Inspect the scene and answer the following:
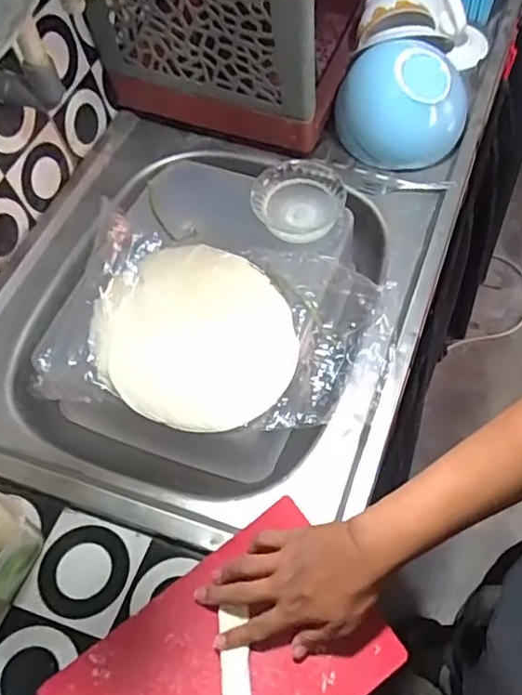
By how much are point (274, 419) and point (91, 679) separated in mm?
284

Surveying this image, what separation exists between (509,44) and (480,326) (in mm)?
845

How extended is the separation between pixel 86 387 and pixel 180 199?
29.6cm

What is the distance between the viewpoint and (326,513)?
1.943ft

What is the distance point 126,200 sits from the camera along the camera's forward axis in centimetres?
80.5

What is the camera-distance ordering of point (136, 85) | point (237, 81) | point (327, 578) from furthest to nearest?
point (136, 85) → point (237, 81) → point (327, 578)

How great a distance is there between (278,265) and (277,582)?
0.360 meters

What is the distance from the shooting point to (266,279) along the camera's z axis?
0.679 meters

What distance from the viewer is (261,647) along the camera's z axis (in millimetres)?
527

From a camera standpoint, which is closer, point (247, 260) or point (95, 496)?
point (95, 496)

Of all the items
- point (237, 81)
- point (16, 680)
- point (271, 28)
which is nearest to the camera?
point (16, 680)

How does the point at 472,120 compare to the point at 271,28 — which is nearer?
the point at 271,28

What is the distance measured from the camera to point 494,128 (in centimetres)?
93.6

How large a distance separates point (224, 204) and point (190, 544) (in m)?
0.440

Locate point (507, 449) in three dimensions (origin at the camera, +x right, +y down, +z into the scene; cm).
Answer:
(18.7, 7.8, 42.3)

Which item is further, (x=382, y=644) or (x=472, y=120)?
(x=472, y=120)

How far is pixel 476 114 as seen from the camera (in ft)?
2.694

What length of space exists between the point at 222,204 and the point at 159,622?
0.511 meters

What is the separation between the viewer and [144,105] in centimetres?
86.0

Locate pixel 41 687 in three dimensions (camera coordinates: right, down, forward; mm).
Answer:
(-191, 302, 541)

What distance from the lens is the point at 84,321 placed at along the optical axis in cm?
66.5

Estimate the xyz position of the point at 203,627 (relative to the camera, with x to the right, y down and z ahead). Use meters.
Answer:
(-0.051, 0.260, 0.545)

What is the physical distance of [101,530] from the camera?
0.613 metres
